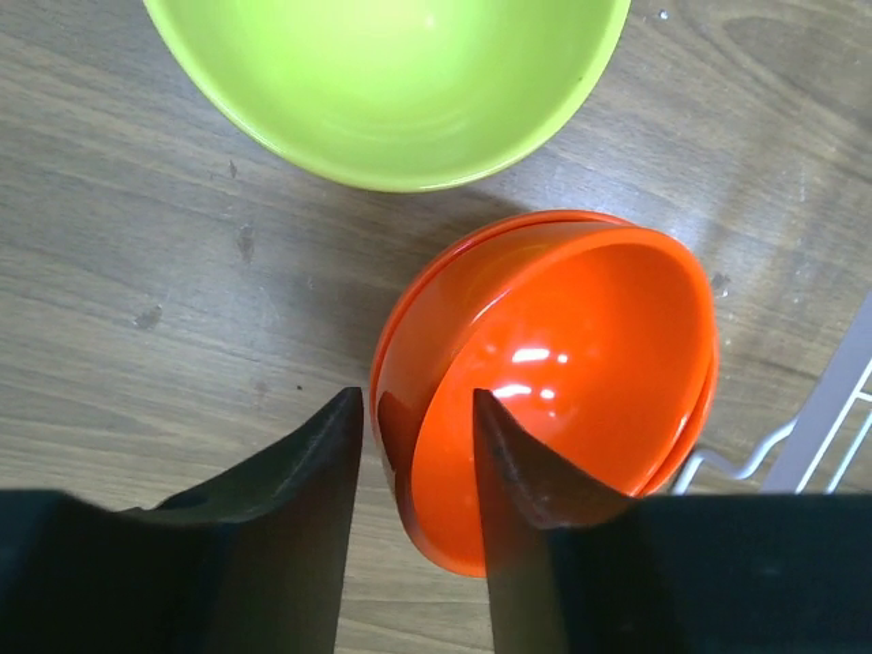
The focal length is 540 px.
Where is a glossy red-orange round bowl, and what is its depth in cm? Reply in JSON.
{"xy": [577, 314], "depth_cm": 18.8}
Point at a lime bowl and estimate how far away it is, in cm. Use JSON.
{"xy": [403, 96], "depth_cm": 15.2}
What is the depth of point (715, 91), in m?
0.202
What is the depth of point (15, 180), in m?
0.174
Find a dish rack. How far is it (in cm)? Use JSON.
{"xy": [839, 391], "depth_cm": 18.7}
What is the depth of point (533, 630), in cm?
6.6
